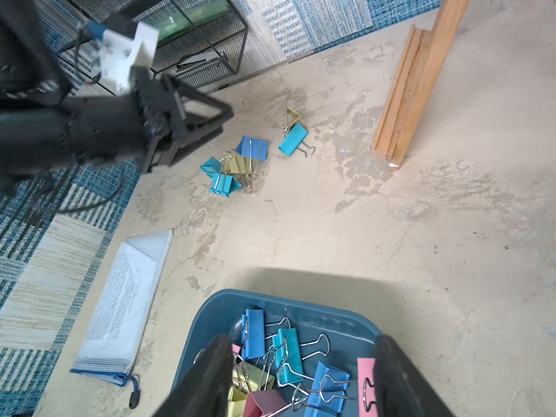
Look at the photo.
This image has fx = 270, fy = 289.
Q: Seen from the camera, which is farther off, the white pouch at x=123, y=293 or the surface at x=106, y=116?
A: The white pouch at x=123, y=293
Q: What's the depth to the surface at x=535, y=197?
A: Roughly 25.6 cm
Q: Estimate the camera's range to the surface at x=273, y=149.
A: Roughly 50.6 cm
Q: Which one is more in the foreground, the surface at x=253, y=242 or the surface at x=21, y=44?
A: The surface at x=21, y=44
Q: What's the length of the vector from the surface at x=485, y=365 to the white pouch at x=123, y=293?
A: Roughly 58.2 cm
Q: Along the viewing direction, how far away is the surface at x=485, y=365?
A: Roughly 23.3 cm
